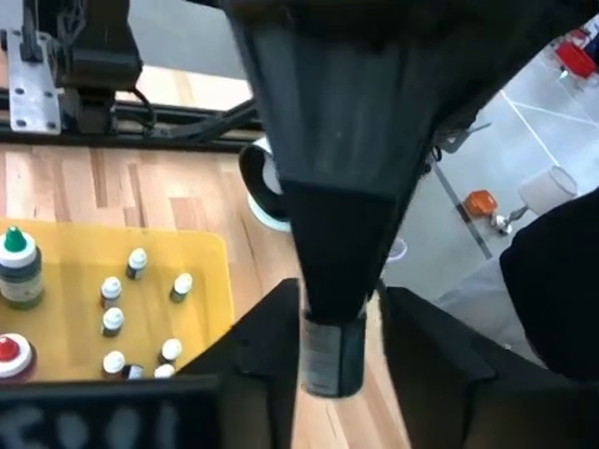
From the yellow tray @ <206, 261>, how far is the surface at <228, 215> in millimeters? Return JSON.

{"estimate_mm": 98}

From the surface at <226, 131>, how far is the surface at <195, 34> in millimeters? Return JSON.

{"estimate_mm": 1764}

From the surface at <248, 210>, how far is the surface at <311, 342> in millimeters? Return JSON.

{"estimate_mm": 498}

